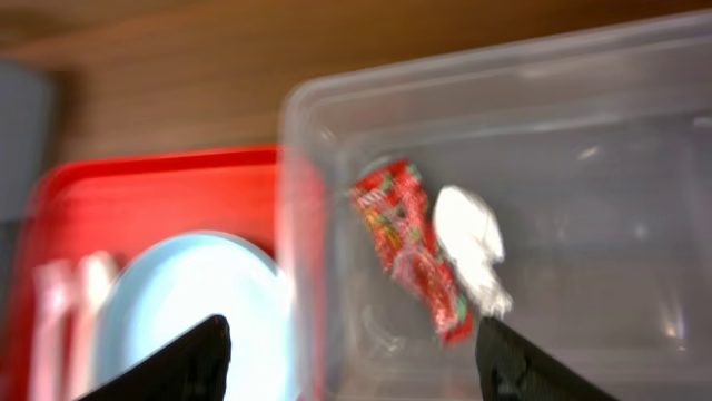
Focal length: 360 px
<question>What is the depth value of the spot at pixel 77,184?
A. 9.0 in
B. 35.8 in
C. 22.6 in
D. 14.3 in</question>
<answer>D.</answer>
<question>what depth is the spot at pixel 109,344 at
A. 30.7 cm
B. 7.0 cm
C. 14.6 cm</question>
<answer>A.</answer>
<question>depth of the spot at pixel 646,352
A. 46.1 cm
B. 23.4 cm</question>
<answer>B.</answer>
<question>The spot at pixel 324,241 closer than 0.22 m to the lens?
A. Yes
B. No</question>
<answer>B.</answer>
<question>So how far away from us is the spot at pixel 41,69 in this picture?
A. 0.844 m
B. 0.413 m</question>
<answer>B.</answer>
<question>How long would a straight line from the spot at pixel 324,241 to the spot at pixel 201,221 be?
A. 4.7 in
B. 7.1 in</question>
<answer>A.</answer>
